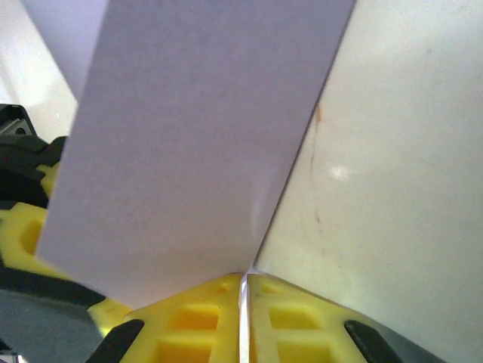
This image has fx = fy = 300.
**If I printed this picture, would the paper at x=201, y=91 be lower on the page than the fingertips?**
No.

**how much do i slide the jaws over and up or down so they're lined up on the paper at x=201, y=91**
Correction is 0.008 m to the left and 0.063 m up.

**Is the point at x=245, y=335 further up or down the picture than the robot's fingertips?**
In the picture, the point at x=245, y=335 appears further down.

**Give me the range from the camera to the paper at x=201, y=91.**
Somewhere near 0.052 m.

